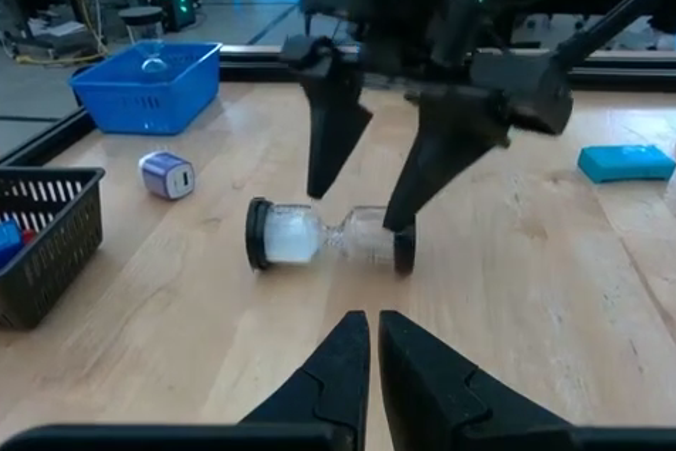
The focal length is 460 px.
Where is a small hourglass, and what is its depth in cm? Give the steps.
Location: (289, 235)
Edges: (246, 233), (415, 238)
Span in pixels = sqrt((415 - 246)^2 + (238 - 233)^2) = 169 px
Physical span: about 10.1 cm
Distance from the camera = focal length * physical span / span in pixels = 460 * 10.1 / 169 = 27.5 cm
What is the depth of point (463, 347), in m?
0.244
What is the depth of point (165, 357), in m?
0.245
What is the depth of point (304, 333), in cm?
25.5
